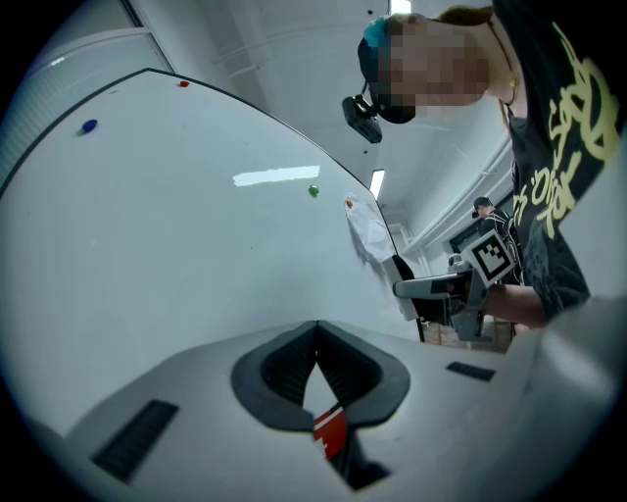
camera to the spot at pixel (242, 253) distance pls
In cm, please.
18.4 cm.
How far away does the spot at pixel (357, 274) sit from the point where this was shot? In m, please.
0.361 m.
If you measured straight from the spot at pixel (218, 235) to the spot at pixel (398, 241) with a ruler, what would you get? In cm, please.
397.3 cm.
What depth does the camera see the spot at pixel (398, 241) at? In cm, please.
344.9 cm.
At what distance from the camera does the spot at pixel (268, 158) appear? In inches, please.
11.8 in.
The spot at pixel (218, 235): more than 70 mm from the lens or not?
Yes.
